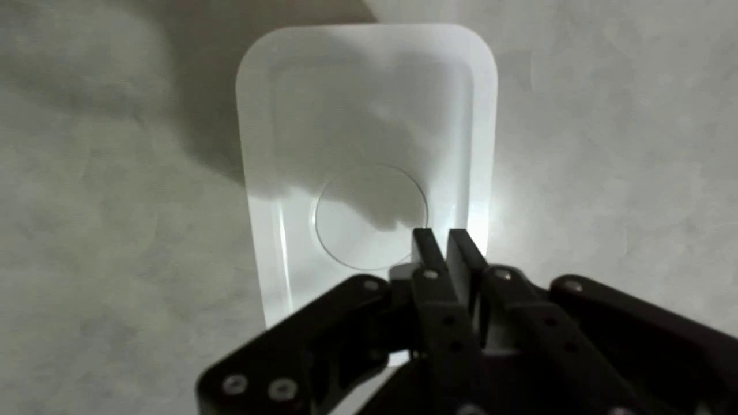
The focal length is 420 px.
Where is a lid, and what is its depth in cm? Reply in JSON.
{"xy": [323, 127], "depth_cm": 17.5}
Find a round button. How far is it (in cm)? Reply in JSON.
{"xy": [357, 230], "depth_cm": 18.9}
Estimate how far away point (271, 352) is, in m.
0.093
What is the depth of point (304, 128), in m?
0.174
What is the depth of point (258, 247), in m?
0.189
